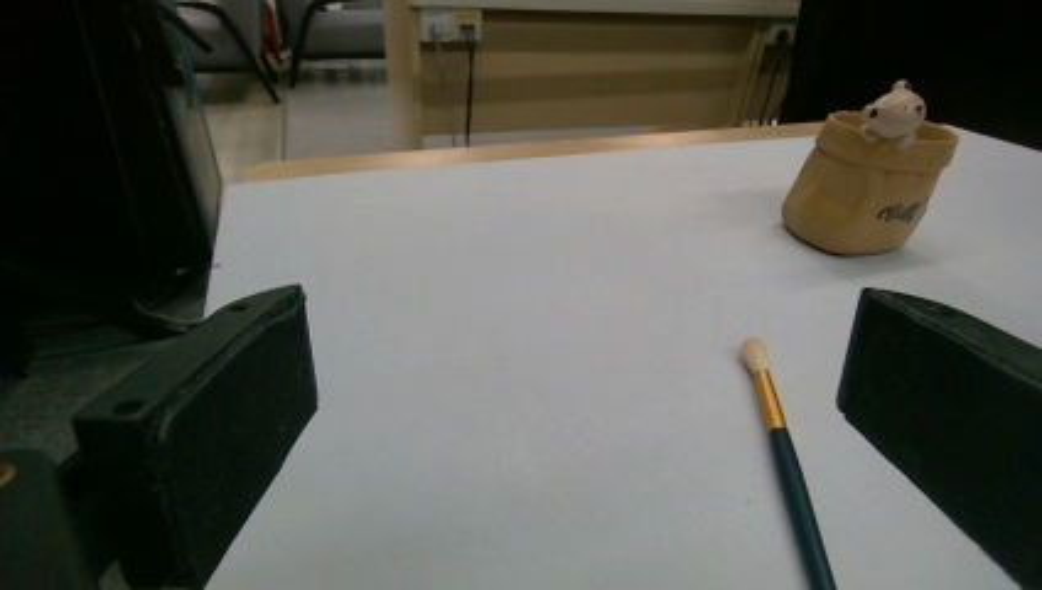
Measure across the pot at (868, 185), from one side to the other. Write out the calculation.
Actual size ≈ 7.6 cm
Edges: (817, 141), (929, 198)
Size in pixels = √((929 - 817)² + (198 - 141)²) = 126 px
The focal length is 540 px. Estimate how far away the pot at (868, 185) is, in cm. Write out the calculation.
Distance = focal length · actual size / size in pixels = 540 · 7.6 / 126 = 32.6 cm
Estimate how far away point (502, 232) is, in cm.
35.1
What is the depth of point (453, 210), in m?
0.376
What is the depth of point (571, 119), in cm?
177.8
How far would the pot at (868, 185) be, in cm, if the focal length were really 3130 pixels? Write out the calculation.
Distance = focal length · actual size / size in pixels = 3130 · 7.6 / 126 = 188.8 cm
